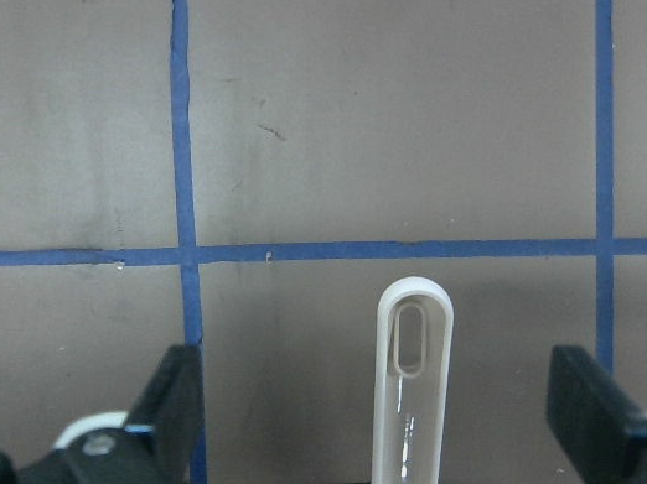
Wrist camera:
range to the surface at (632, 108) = 31.6 cm
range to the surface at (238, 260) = 32.4 cm
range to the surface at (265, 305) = 32.6 cm
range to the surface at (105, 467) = 9.3 cm
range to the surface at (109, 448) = 9.7 cm
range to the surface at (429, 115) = 31.9 cm
